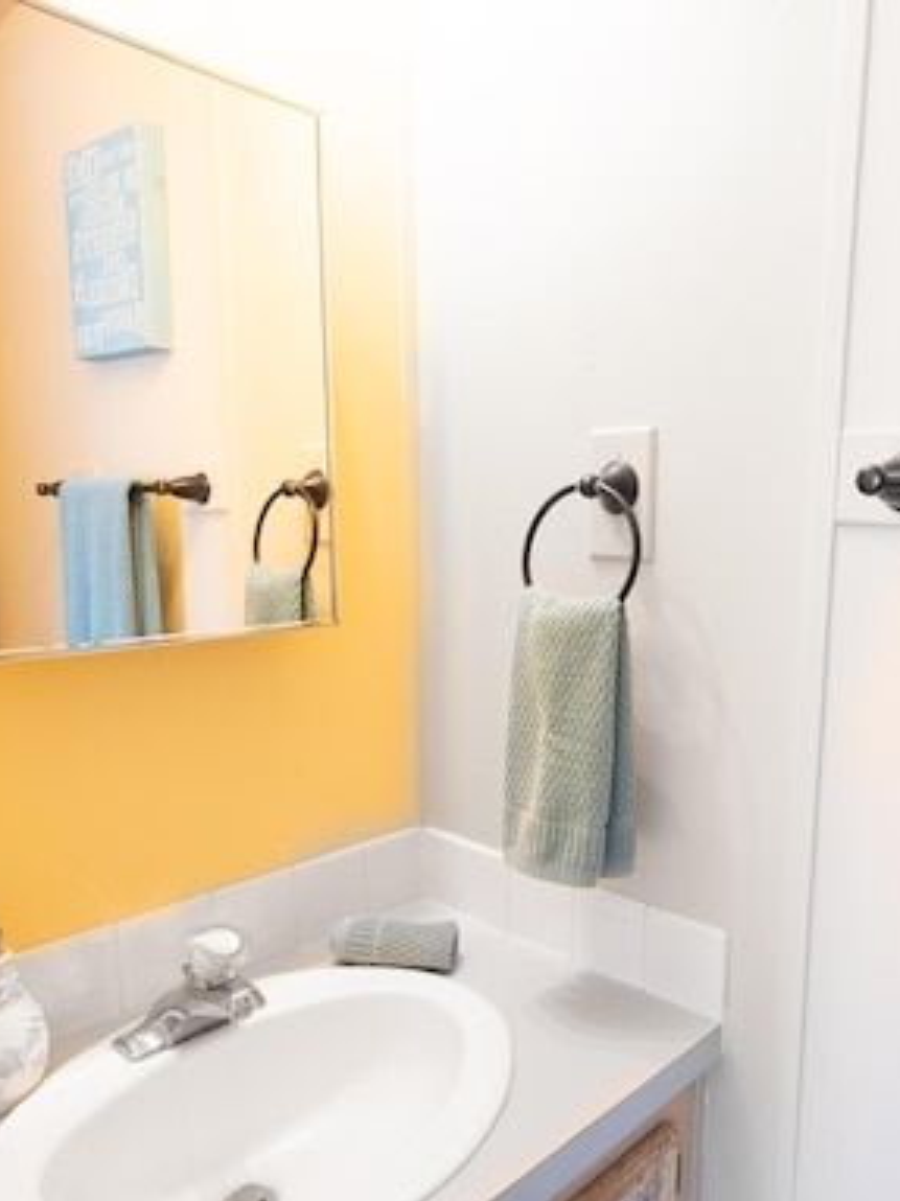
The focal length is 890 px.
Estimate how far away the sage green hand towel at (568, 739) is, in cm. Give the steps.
Endpoints: (570, 599), (570, 887)
Actual size ~ 30.4 cm
Size in the image = 887 - 599 = 288 px
Distance from the camera = focal length * actual size / size in the image = 890 * 30.4 / 288 = 93.9 cm
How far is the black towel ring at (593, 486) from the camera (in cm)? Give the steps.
Endpoints: (621, 461), (621, 605)
Actual size ~ 15.7 cm
Size in the image = 605 - 461 = 144 px
Distance from the camera = focal length * actual size / size in the image = 890 * 15.7 / 144 = 97.0 cm
